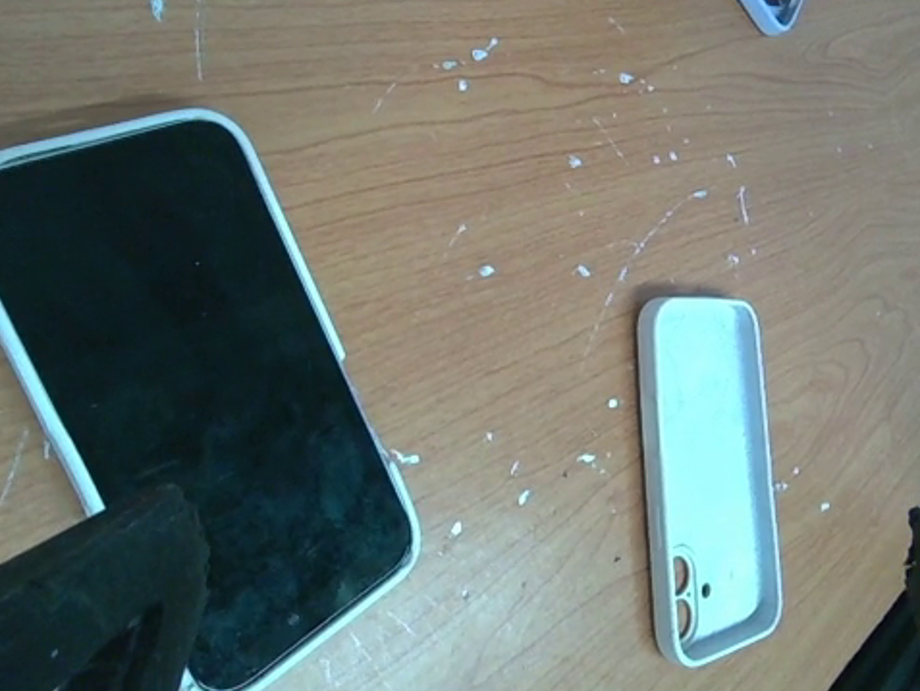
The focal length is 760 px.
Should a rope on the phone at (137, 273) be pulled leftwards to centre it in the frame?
No.
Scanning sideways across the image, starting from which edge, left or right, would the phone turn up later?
Right.
